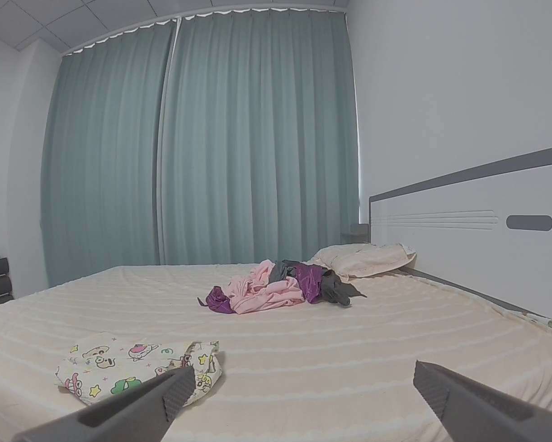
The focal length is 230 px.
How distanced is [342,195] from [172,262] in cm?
160.3

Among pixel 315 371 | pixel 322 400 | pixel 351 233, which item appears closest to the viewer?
pixel 322 400

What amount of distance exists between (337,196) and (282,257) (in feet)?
2.361

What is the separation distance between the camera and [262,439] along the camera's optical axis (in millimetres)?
221

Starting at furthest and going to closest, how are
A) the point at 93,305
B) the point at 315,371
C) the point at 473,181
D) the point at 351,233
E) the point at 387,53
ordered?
the point at 351,233, the point at 387,53, the point at 93,305, the point at 473,181, the point at 315,371

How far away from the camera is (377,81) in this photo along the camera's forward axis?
149.3 centimetres

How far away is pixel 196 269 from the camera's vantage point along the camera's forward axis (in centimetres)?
149.2

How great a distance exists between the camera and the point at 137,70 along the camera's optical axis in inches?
78.95

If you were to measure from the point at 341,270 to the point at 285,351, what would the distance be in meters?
0.669

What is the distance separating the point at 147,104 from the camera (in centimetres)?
200.1

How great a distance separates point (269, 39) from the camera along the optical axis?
2.009 m

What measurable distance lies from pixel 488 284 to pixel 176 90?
2.580 metres

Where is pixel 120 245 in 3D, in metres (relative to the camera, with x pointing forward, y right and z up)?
(2.013, -1.483, -0.192)

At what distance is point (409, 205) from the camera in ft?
3.620

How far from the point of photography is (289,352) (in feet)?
1.431

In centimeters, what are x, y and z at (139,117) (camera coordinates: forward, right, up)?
(200.3, -129.6, 99.5)

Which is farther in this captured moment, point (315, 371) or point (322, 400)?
point (315, 371)

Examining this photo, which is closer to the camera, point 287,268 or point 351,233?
point 287,268

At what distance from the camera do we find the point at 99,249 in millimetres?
2015

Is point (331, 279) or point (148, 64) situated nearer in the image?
point (331, 279)

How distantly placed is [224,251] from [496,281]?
1.839 metres

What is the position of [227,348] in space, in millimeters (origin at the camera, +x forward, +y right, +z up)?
(466, -112, -275)

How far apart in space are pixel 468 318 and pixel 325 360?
17.43 inches
